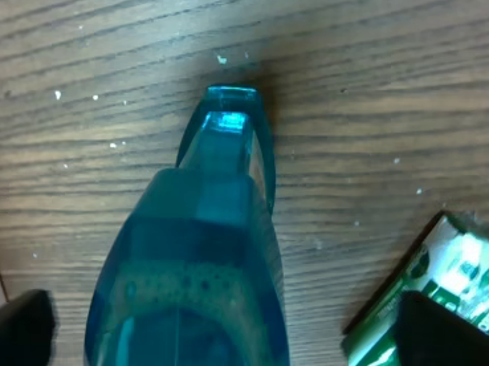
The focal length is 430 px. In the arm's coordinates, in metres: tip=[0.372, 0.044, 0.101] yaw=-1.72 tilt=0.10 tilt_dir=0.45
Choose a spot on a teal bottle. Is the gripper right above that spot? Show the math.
Teal bottle: pixel (187, 340)
Going straight down, the gripper lands at: (232, 154)
Offset right in the picture ≈ -0.003 m
Offset up in the picture ≈ 0.015 m (as if seen from straight overhead; perspective puts the point's pixel below the landing spot)
Picture right, in the arm's axes = (cos(yaw), sin(yaw)) = (cos(-1.72), sin(-1.72)) = (-0.149, -0.989)
Picture up, in the arm's axes = (-sin(yaw), cos(yaw)) = (0.989, -0.149)
Move = offset right × picture right + offset up × picture up = -0.003 × (-0.149, -0.989) + 0.015 × (0.989, -0.149) = (0.015, 0.001) m
Target = tip + move = (0.372, 0.044) + (0.015, 0.001) = (0.387, 0.045) m
Length of the move = √(0.015² + 0.001²) = 0.015 m
Lined up (within 0.02 m)? 0.015 < 0.02, so yes
